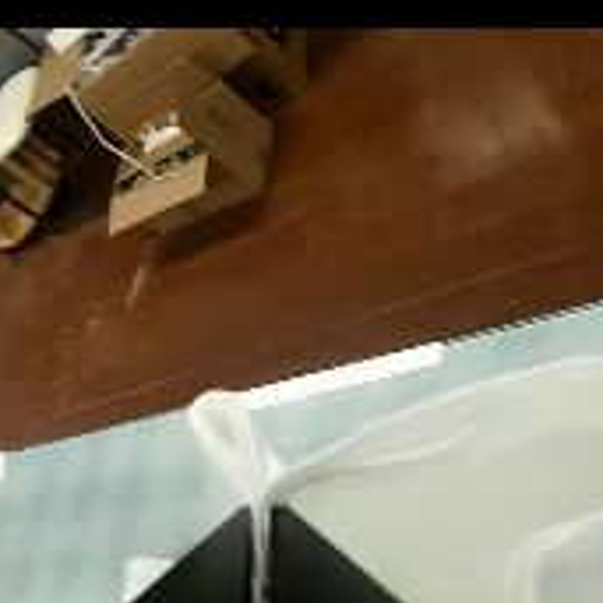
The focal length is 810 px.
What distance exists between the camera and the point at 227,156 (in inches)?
83.44

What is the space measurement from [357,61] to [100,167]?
1.10 m

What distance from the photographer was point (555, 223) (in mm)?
1533

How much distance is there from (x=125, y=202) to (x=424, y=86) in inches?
35.13

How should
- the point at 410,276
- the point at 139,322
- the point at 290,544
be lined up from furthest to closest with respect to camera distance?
the point at 139,322
the point at 410,276
the point at 290,544

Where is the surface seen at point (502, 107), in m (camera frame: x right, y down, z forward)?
(0.419, -0.404, 1.764)

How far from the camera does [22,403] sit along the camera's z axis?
2449 mm

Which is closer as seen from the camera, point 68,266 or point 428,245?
point 428,245

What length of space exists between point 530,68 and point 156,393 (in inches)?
44.91

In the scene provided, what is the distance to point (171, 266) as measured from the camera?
7.478ft

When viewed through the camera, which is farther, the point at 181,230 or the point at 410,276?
the point at 181,230

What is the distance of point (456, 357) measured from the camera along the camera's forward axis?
1.954ft

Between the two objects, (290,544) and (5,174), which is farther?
(5,174)

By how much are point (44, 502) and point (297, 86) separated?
5.494 feet

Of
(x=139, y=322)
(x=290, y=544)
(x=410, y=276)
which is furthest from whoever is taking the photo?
(x=139, y=322)

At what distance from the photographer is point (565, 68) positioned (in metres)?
1.71

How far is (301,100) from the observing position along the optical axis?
2.25 meters

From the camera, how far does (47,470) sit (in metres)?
0.86

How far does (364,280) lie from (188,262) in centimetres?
64.8

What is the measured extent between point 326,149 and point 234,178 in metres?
0.25

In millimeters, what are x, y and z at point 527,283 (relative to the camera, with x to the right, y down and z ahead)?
(408, -31, 1500)

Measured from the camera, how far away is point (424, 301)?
5.349 feet

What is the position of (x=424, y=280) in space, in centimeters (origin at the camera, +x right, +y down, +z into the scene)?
(24.8, -4.2, 165.8)
